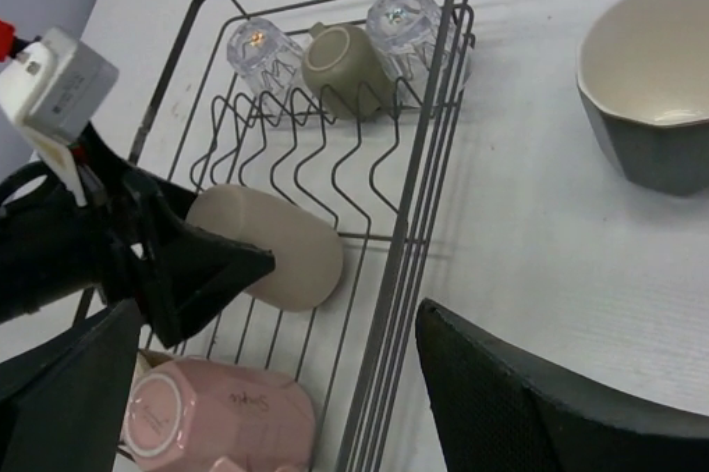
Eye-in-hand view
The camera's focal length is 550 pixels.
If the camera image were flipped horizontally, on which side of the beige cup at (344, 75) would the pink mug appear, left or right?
right
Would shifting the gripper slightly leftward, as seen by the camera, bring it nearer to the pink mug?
yes
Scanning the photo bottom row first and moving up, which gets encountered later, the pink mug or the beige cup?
the beige cup
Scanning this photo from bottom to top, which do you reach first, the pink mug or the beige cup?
the pink mug
